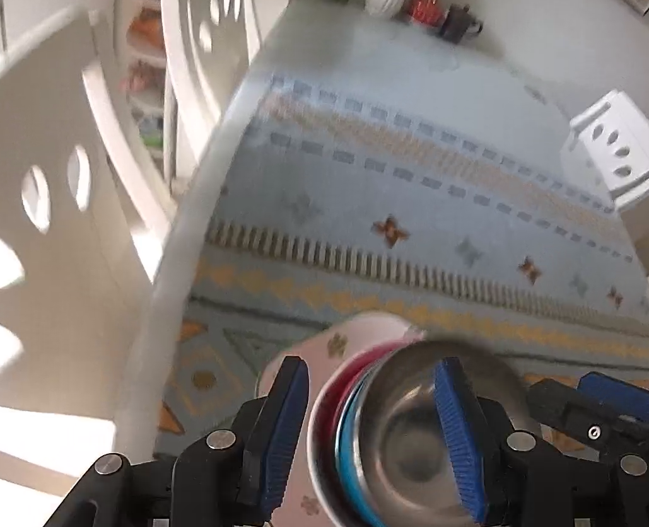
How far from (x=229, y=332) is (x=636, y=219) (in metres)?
1.83

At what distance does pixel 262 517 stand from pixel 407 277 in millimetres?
309

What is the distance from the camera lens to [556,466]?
0.06 metres

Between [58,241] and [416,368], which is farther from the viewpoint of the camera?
[58,241]

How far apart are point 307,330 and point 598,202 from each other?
2.097ft

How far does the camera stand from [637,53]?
76.4 centimetres

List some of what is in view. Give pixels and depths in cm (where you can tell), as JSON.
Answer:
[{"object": "steel bowl", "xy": [410, 452]}, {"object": "table", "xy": [405, 200], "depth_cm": 42.0}, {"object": "pink flowered plate", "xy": [309, 507], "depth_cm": 19.8}, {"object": "blue bowl", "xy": [345, 452], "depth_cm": 15.3}, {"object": "red cup", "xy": [423, 6], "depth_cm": 75.8}, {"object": "dark mug", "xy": [456, 19], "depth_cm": 78.1}]

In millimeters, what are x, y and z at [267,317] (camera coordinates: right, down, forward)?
(-45, 42, 298)

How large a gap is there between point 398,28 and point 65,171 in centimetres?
78.6

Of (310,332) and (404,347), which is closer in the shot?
(404,347)

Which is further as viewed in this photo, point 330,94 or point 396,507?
point 330,94

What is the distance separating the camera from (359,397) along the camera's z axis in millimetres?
161

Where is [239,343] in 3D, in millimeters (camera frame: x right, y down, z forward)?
(-64, 59, 280)

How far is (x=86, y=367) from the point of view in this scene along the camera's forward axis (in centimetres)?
30.3

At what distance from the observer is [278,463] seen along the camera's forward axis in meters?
0.08

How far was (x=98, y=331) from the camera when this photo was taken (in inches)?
12.71

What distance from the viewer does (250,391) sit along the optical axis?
0.26 metres

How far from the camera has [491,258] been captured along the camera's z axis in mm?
411
